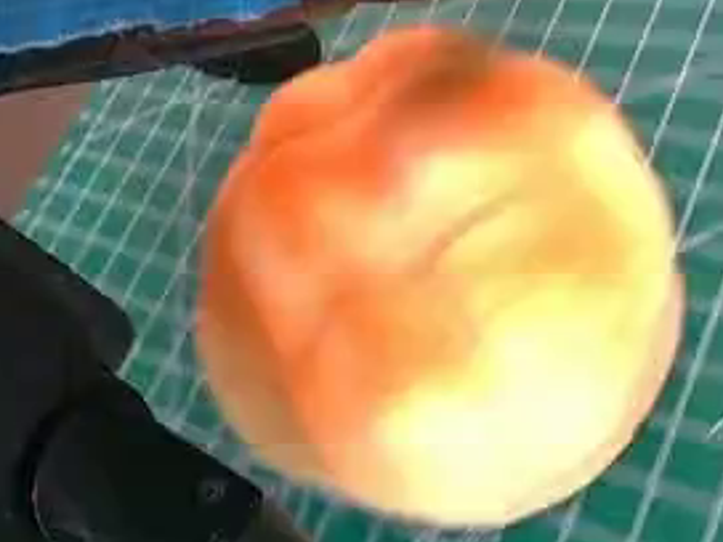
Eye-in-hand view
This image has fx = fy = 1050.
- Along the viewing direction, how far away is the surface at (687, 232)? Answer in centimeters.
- 17.0 centimeters
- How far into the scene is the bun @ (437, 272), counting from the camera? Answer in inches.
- 5.2 inches
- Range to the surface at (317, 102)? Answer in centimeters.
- 16.0 centimeters
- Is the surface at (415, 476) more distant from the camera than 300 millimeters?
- no
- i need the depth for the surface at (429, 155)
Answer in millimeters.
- 136 millimeters
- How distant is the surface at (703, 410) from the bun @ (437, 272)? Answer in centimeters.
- 5.1 centimeters
